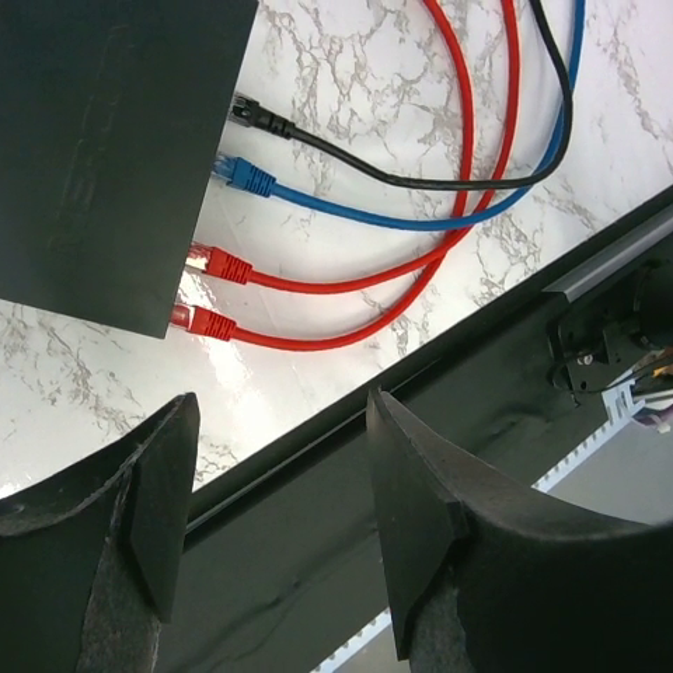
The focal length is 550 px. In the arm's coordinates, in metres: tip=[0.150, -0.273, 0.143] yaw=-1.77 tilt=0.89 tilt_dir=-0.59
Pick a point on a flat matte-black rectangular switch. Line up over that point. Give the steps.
Flat matte-black rectangular switch: pixel (82, 139)
Spot straight below the gripper: (165, 357)
Gap right in the picture ≈ -0.039 m
Gap up in the picture ≈ 0.093 m
Picture right, in the arm's axes = (cos(yaw), sin(yaw)) = (cos(-1.77), sin(-1.77)) = (-0.198, -0.980)
Picture up, in the arm's axes = (-sin(yaw), cos(yaw)) = (0.980, -0.198)
Move = gap right × picture right + gap up × picture up = -0.039 × (-0.198, -0.980) + 0.093 × (0.980, -0.198) = (0.099, 0.020) m
New position = tip + move = (0.150, -0.273) + (0.099, 0.020) = (0.249, -0.253) m
Distance to move = √(0.099² + 0.020²) = 0.101 m
Lined up already (within 0.02 m)? 0.101 ≥ 0.02, so no
